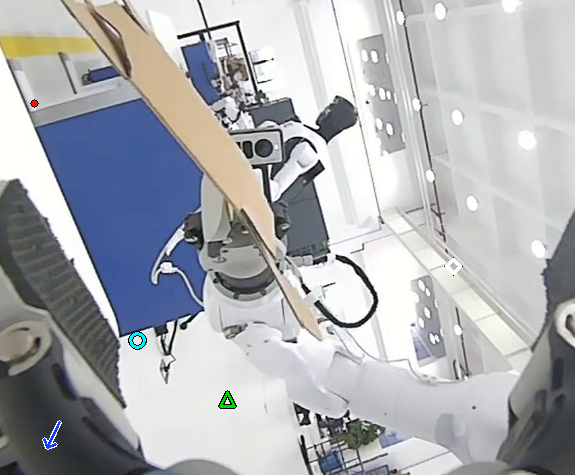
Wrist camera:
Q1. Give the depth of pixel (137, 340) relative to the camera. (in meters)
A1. Looks like 2.88 metres.

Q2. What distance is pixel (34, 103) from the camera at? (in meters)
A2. Maybe 2.38 metres.

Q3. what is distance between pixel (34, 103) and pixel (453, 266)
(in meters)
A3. Best guess: 5.92 metres.

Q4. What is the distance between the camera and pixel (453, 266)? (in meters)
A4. Pixel (453, 266) sits about 6.99 metres away.

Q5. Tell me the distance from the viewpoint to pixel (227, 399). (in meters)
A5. Looks like 4.41 metres.

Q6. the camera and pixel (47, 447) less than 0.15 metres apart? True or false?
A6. true

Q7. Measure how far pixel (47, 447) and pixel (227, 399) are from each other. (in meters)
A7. I'd say 4.56 metres.

